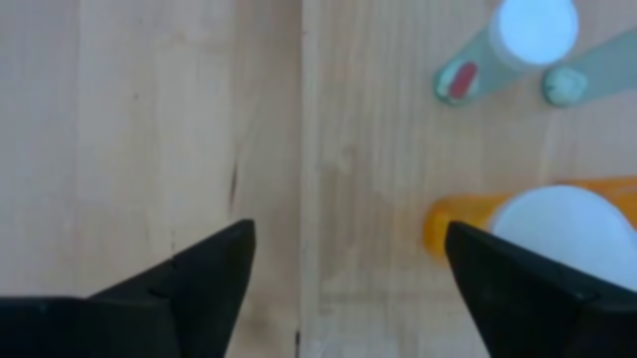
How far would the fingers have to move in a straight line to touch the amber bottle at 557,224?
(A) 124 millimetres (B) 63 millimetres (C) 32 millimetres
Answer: (B)
